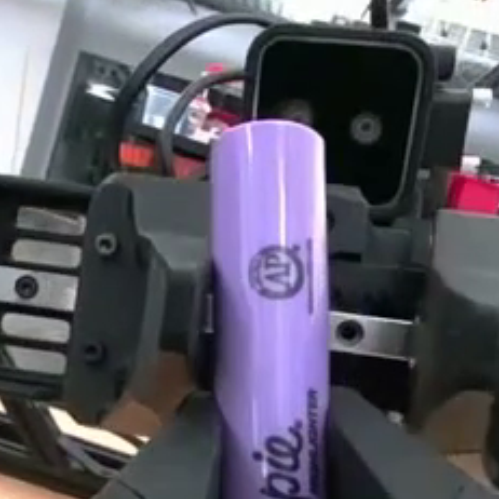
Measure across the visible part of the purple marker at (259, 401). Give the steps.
Real span ≈ 1.5 cm
Opposite edges: (217, 402), (328, 401)
Span in pixels = √((328 − 217)² + (402 − 401)²) = 111 px
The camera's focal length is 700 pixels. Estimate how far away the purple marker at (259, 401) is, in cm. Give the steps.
Depth = focal length × real span / span in pixels = 700 × 1.5 / 111 = 9.5 cm
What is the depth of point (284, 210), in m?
0.105
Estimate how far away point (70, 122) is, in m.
4.867
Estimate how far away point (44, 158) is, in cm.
489.2
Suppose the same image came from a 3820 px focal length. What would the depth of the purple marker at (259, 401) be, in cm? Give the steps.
Depth = focal length × real span / span in pixels = 3820 × 1.5 / 111 = 51.6 cm
